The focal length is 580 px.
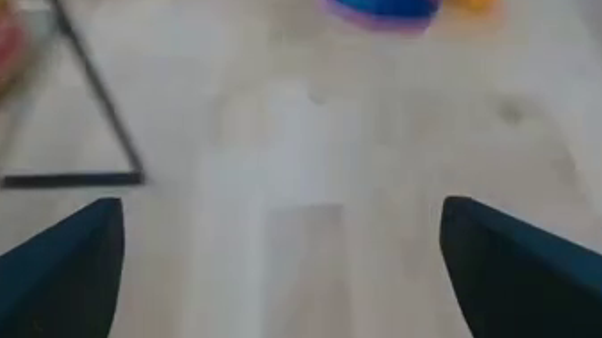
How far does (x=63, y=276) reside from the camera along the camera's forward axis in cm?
7.6

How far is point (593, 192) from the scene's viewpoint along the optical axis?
356mm

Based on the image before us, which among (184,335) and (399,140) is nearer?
(184,335)

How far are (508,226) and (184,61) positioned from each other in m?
0.398

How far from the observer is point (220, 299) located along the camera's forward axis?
1.093 feet

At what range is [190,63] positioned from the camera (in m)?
0.458

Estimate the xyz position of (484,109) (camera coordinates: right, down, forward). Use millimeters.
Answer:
(121, -40, 402)

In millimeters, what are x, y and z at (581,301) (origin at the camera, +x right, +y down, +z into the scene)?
(34, 16, 75)

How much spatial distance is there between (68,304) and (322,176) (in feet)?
0.999

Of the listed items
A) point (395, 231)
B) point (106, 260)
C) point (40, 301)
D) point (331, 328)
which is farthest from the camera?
point (395, 231)

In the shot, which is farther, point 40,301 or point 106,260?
point 106,260

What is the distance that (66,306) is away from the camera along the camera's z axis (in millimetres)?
78

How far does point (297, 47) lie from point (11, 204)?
0.802 ft

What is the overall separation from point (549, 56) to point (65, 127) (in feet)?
1.179

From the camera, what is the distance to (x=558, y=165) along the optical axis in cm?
37.0

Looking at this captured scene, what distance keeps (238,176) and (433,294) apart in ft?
0.462

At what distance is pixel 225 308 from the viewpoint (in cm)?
32.9

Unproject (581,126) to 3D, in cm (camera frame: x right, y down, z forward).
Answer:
(17.6, -2.8, 38.6)

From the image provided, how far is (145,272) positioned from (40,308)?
288 mm

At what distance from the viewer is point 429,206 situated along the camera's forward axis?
14.14 inches

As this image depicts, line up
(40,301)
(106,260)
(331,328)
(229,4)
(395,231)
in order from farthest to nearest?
(229,4)
(395,231)
(331,328)
(106,260)
(40,301)

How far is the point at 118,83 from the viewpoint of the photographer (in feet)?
1.487

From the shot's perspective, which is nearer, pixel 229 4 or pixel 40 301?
pixel 40 301
